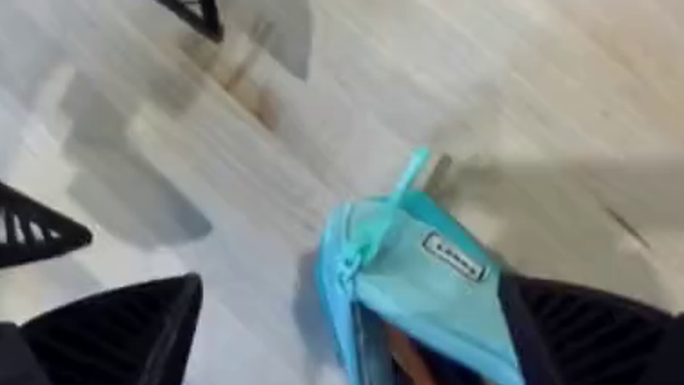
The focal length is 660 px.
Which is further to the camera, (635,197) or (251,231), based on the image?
(251,231)

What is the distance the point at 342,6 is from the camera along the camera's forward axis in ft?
1.211

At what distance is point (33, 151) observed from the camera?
1.326 ft

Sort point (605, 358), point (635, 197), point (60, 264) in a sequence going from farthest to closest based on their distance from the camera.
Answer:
1. point (60, 264)
2. point (635, 197)
3. point (605, 358)

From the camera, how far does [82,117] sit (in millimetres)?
398

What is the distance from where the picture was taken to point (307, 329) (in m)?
0.370

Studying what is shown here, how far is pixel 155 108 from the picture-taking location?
0.389 meters

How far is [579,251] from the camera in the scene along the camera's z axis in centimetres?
34.3

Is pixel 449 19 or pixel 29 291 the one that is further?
pixel 29 291

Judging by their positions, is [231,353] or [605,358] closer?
[605,358]

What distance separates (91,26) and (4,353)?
0.303 meters

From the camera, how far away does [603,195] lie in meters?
0.341

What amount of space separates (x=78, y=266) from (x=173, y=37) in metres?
0.147

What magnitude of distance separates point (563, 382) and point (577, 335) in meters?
0.017

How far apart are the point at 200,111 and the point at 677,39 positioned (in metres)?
0.255

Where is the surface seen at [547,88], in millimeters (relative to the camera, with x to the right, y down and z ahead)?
(106, -54, 348)

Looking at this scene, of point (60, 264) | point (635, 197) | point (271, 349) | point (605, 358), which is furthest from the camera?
point (60, 264)

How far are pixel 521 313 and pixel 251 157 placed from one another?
0.788 feet

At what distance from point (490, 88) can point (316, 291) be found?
0.475 feet

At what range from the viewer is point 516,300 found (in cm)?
16.8

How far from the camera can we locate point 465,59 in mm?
356

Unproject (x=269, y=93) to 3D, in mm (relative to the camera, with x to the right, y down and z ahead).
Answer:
(-41, -55, 376)

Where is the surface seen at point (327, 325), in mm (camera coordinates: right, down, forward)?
(-8, 75, 368)
